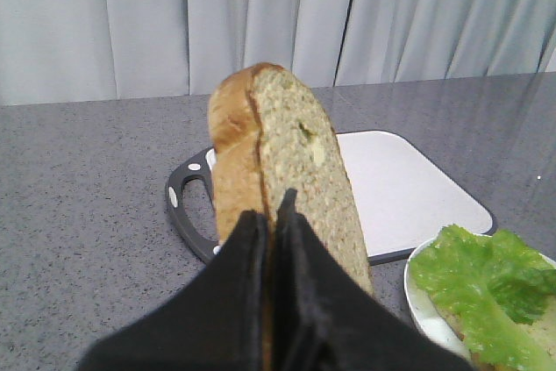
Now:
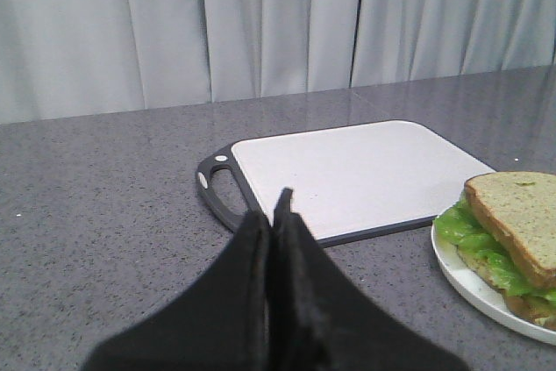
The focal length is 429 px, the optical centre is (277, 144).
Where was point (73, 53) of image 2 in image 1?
[39, 36]
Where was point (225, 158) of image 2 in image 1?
[199, 167]
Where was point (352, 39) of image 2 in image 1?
[340, 37]
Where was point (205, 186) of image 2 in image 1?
[175, 204]
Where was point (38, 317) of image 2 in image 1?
out of view
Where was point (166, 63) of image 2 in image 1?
[141, 52]
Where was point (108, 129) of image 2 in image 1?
[75, 122]
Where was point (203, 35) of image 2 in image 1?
[182, 25]
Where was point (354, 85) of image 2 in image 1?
[338, 84]
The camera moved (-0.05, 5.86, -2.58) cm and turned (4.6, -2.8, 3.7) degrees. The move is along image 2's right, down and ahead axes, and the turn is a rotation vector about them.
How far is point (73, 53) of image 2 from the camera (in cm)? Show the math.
In image 1: (39, 36)
Lens distortion: small
With the camera's turn undone = (39, 36) rotated by (-4.6, 2.8, -3.7) degrees = (64, 88)
Shift in y = 88 - 53 = 35 px
Pixels from centre = 88 - 144 = -56 px
Depth = (focal length * move down - pixels from centre * move ahead) / shift = (429 * 5.86 - (-56) * (-2.58)) / 35 = (2513.94 - 144.48) / 35 = 2369.46 / 35 = 67.7 cm
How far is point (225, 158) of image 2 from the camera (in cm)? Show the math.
In image 1: (199, 167)
Lens distortion: small
With the camera's turn undone = (199, 167) rotated by (-4.6, 2.8, -3.7) degrees = (223, 206)
Shift in y = 206 - 158 = 48 px
Pixels from centre = 206 - 144 = 62 px
Depth = (focal length * move down - pixels from centre * move ahead) / shift = (429 * 5.86 - 62 * (-2.58)) / 48 = (2513.94 - (-159.96)) / 48 = 2673.9 / 48 = 55.7 cm
